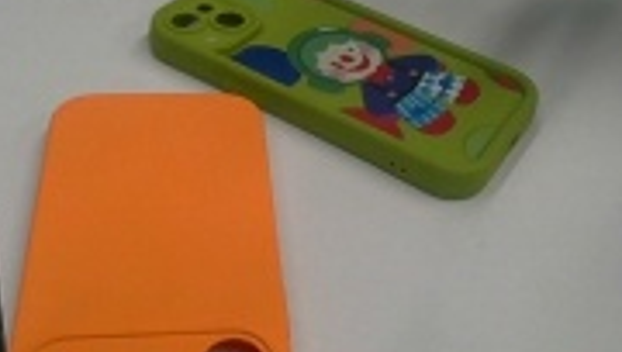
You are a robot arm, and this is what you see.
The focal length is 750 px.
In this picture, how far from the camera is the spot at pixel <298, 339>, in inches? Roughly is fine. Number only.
9
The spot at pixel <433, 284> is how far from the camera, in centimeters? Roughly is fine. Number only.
24
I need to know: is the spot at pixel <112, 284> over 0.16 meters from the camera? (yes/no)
yes
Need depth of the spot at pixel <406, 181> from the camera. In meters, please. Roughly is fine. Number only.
0.27
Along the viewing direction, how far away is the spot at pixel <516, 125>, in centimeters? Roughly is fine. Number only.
29
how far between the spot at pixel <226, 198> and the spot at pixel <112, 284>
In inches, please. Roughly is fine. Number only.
2
